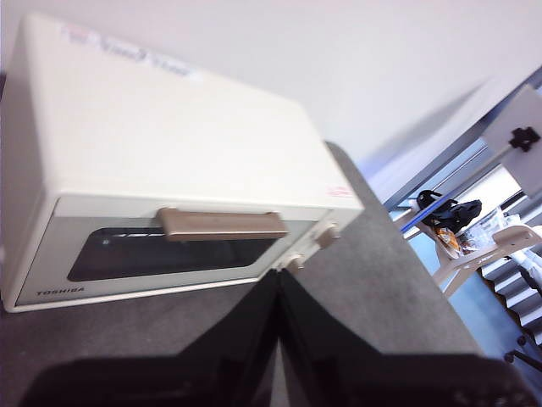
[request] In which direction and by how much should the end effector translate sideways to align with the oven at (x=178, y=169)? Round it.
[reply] Left by 3 inches
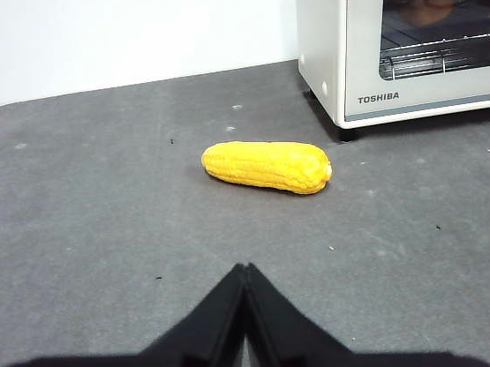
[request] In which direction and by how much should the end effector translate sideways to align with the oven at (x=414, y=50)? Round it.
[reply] Right by 6 inches
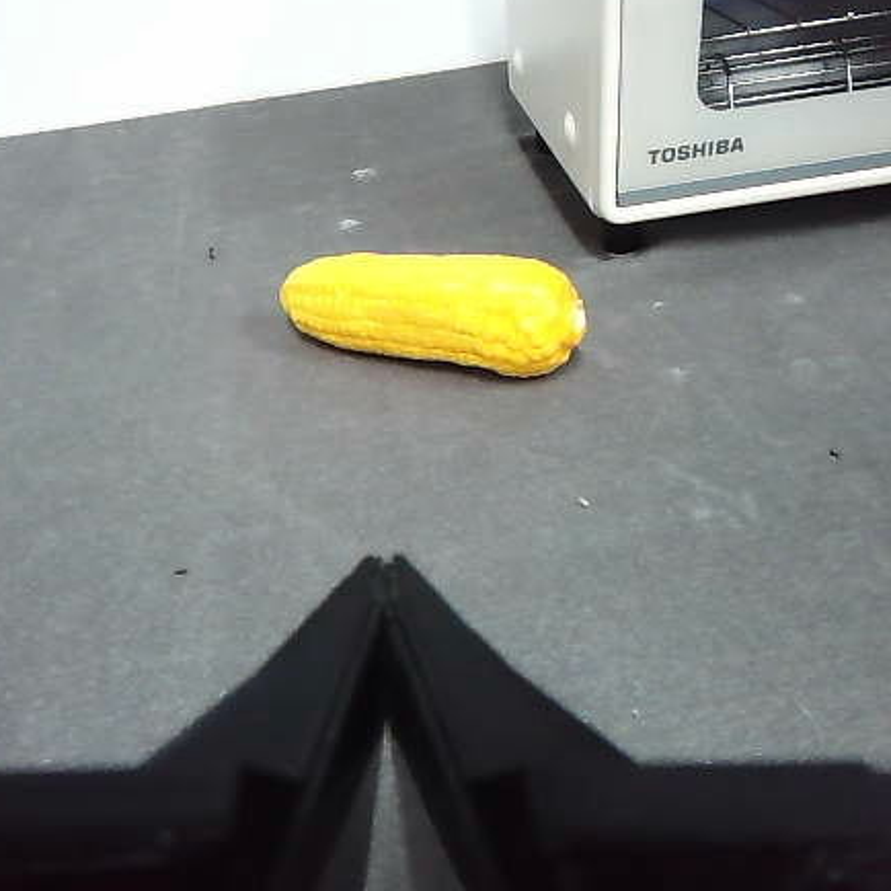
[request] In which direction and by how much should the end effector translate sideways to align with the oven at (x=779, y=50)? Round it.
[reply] Right by 6 inches
